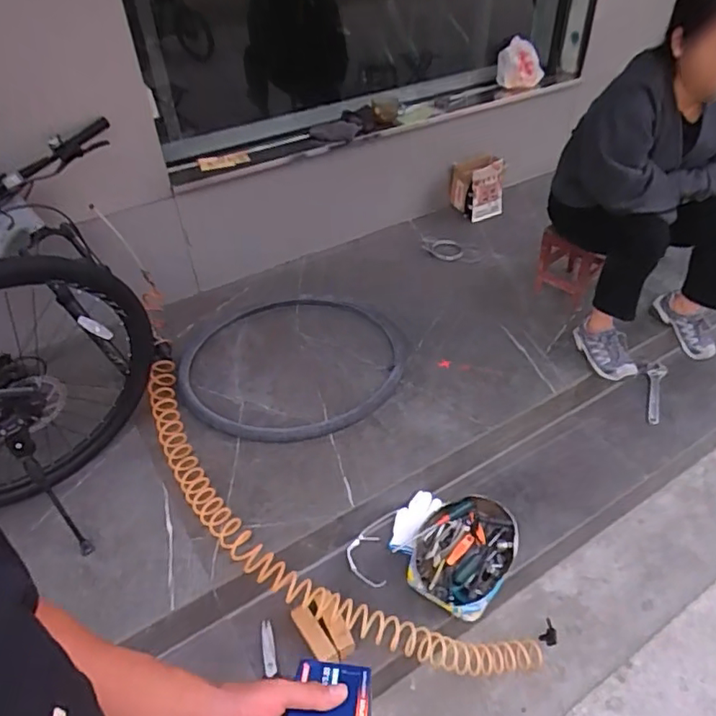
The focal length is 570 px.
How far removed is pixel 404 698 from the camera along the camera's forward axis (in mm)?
1364

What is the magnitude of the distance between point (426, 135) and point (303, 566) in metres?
1.568

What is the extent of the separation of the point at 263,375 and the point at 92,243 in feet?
2.047

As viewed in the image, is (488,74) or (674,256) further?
(488,74)

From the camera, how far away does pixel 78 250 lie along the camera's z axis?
1638mm

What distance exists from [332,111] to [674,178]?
4.089 feet

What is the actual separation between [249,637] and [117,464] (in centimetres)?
57.1

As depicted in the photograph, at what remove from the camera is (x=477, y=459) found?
160.1 centimetres

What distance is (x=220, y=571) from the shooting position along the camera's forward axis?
51.04 inches

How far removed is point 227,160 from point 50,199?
574mm

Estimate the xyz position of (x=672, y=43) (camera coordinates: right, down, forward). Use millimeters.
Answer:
(668, -668, 1221)

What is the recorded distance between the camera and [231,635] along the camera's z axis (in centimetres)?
132.0

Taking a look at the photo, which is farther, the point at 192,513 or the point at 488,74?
the point at 488,74

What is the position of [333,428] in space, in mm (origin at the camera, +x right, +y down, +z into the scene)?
(-67, 198, 1604)

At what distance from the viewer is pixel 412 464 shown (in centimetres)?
150.4

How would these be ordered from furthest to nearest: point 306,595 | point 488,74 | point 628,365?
point 488,74, point 628,365, point 306,595

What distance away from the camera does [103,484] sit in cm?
149.9

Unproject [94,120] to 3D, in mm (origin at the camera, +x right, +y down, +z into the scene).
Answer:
(-701, -632, 1530)

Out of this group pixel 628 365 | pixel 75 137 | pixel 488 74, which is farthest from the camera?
pixel 488 74

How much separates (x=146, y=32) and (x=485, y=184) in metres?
1.289

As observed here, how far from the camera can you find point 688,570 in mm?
1569

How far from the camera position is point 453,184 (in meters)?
2.339

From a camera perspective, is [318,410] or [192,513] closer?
[192,513]
